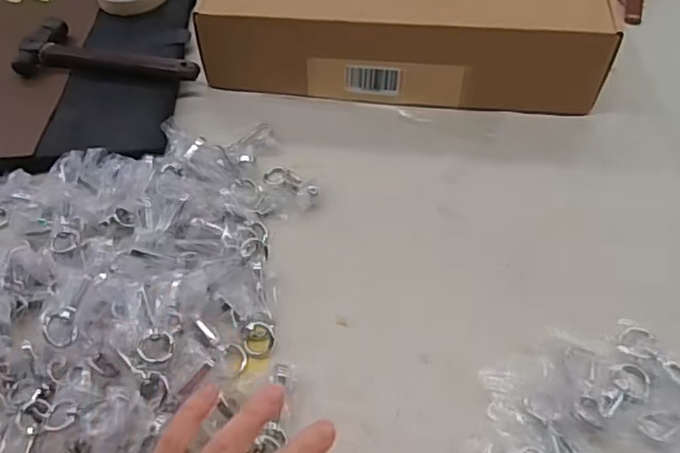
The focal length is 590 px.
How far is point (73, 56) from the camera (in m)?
0.59
